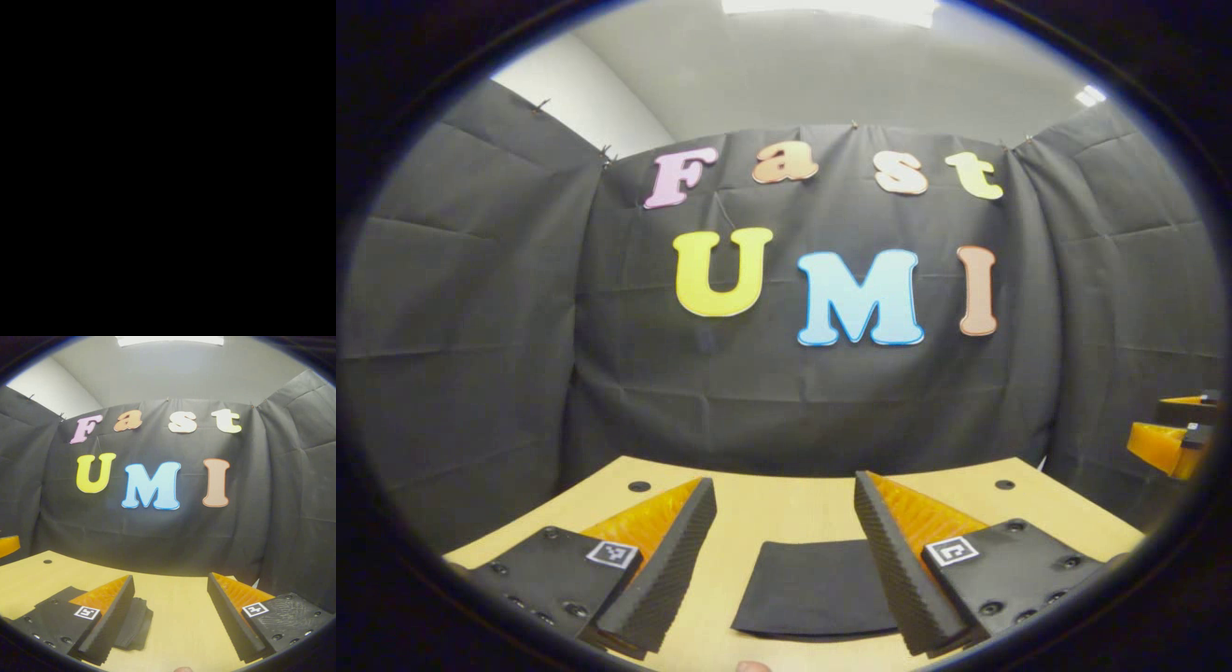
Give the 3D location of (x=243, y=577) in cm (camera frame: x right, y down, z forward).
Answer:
(47.4, 52.0, 74.2)

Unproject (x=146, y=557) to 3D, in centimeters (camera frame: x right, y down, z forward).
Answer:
(-12.3, 35.2, 80.5)

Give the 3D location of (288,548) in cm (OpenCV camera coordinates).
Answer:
(59.2, 24.4, 52.4)

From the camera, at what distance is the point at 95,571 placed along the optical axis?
0.61m

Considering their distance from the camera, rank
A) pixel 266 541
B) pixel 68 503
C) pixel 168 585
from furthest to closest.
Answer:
1. pixel 68 503
2. pixel 266 541
3. pixel 168 585

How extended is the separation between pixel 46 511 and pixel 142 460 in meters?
0.91

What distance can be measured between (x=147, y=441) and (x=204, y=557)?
2.883 feet

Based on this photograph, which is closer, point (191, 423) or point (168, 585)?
point (168, 585)

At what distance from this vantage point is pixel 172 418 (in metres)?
0.89

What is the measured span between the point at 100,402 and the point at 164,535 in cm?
336.2

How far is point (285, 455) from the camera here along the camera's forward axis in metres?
0.61

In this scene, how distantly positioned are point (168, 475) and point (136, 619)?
768 millimetres

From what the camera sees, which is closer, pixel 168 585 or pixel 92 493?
pixel 168 585

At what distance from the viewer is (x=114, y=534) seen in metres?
0.83

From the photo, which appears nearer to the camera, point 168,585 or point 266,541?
point 168,585

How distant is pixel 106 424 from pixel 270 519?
136.5cm

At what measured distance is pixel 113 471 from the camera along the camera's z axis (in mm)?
875

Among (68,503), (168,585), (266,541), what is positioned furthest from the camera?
(68,503)

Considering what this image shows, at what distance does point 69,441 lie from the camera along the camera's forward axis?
0.96m

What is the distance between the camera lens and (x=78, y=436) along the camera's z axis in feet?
3.14

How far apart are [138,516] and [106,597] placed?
743 mm

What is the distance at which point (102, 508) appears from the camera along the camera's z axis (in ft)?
2.81

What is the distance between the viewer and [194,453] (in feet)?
2.74
